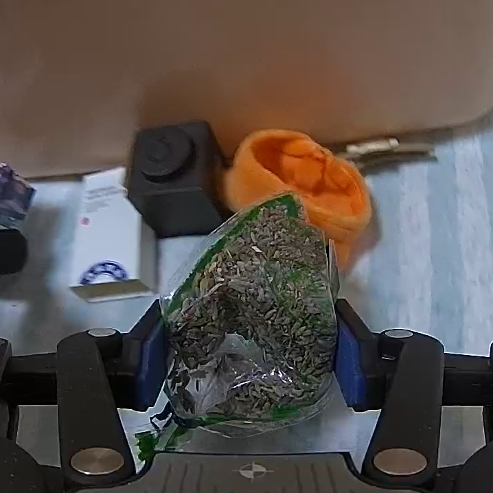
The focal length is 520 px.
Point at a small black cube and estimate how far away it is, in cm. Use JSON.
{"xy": [172, 180], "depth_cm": 19.3}
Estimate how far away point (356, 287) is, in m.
0.19
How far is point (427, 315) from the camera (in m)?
0.18
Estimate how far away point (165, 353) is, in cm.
11.4
